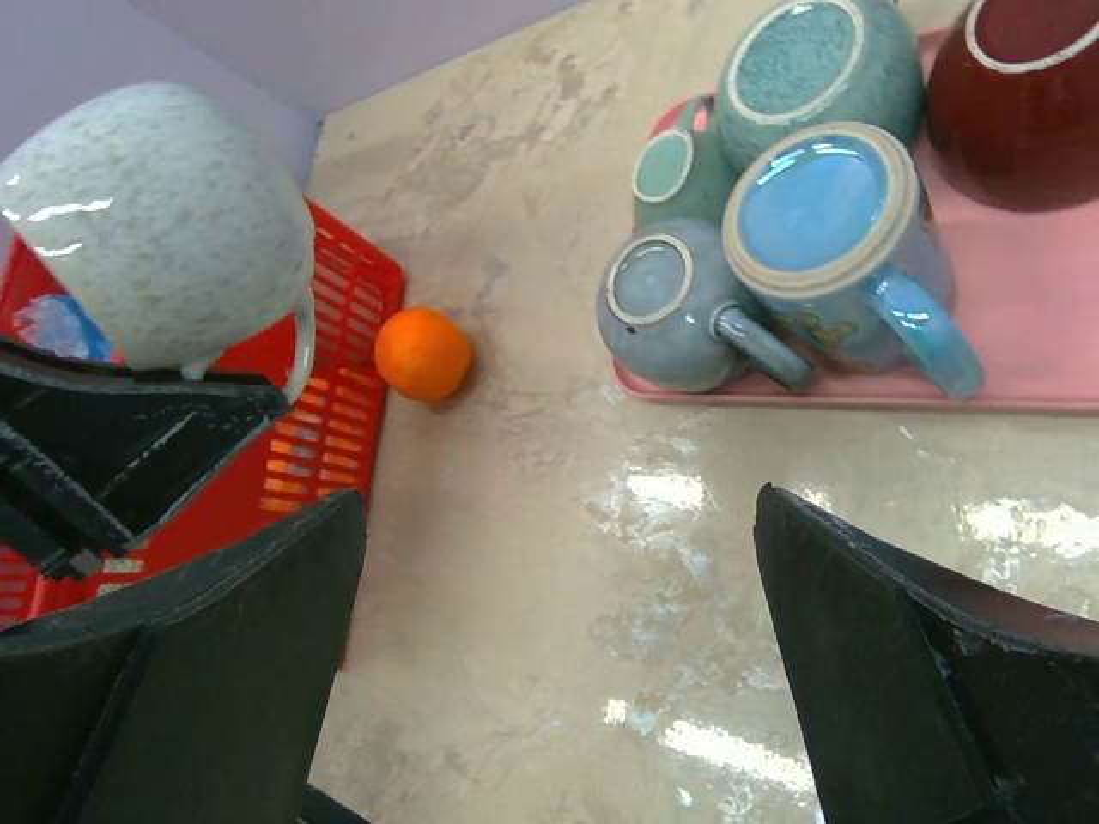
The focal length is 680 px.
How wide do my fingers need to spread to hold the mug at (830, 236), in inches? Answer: ~3 in
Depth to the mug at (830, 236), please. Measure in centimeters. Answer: ~28 cm
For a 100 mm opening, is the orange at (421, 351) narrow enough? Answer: yes
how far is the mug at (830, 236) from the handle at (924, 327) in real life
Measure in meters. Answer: ~0.05 m
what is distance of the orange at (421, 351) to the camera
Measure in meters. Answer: ~0.51 m
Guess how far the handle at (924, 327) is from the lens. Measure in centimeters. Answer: ~27 cm
